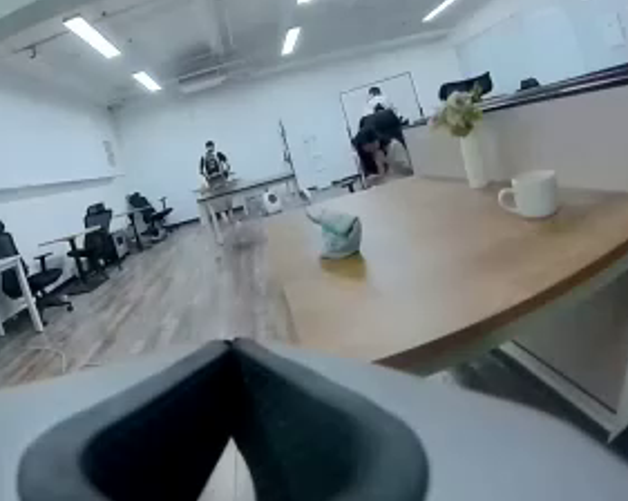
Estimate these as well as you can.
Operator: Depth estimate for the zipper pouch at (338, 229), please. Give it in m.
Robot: 0.81 meters
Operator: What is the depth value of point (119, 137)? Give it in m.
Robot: 4.97 meters
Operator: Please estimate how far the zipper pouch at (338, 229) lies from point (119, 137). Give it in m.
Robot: 5.71 meters
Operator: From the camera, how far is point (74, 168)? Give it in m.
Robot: 4.19 meters
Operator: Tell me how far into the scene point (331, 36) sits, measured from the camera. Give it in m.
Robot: 5.14 meters
